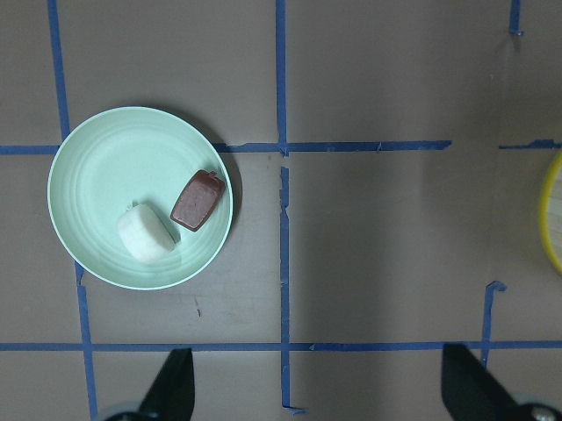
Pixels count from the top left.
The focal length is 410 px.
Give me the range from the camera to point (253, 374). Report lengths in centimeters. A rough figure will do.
50
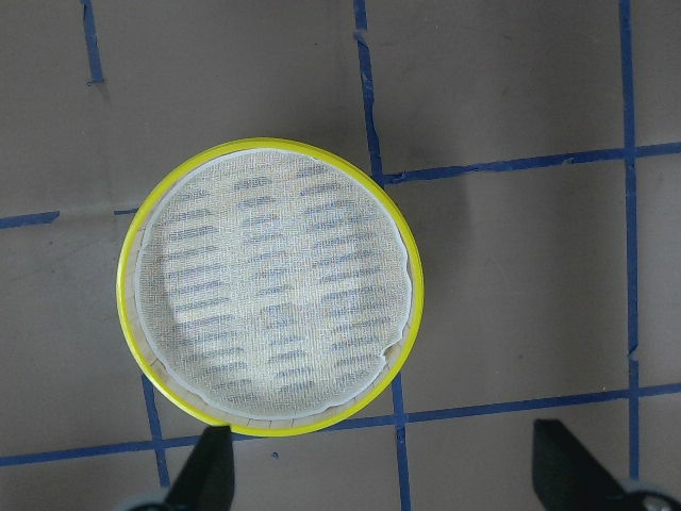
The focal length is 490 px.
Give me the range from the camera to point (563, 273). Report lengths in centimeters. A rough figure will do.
48
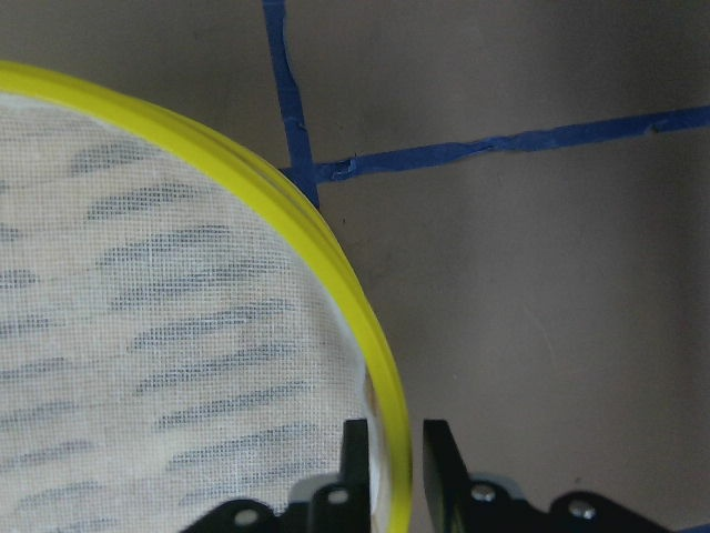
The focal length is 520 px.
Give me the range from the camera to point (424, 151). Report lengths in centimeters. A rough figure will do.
25
